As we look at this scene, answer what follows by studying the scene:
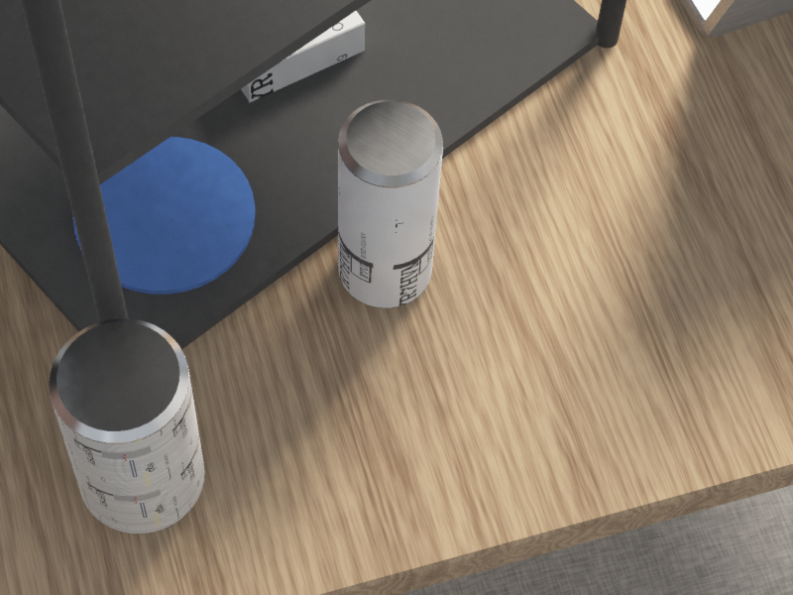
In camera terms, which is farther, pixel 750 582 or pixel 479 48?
pixel 750 582

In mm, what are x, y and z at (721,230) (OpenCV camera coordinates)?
(188, -39, 1050)

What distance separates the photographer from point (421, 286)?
101.0 cm

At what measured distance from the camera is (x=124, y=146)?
821mm

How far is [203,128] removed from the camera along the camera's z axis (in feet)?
3.489

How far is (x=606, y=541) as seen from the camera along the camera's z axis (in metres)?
1.889

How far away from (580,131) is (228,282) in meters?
0.232

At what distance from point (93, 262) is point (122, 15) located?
11.7cm

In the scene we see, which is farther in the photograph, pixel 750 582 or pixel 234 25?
pixel 750 582

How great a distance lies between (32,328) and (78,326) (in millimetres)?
29

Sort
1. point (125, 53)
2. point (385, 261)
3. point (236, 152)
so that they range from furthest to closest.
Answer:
point (236, 152)
point (385, 261)
point (125, 53)

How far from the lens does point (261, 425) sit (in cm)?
98.1

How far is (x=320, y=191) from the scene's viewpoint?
1.044m

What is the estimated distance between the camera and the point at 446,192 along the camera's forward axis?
1057mm

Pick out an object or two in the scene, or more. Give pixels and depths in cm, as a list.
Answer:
- can [388, 201]: 91.6 cm

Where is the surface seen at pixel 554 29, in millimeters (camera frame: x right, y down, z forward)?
(96, -163, 1106)

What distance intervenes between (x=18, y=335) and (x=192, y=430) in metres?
0.160

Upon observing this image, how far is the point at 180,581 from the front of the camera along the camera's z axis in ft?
3.074
